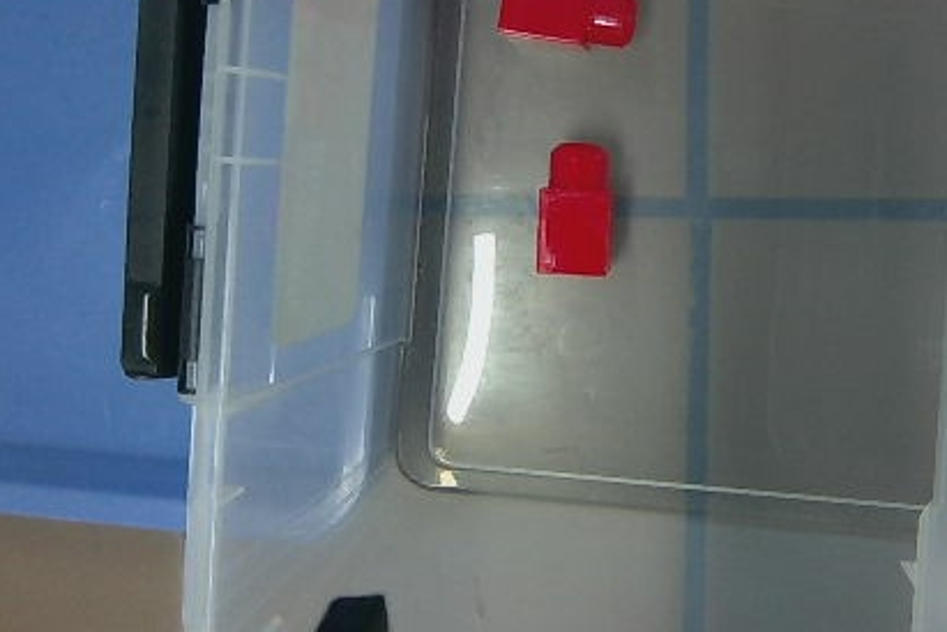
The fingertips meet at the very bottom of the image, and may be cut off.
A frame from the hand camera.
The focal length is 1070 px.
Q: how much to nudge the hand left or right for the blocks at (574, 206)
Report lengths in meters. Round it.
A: left by 0.04
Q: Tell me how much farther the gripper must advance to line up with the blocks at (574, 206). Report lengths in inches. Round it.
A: 12
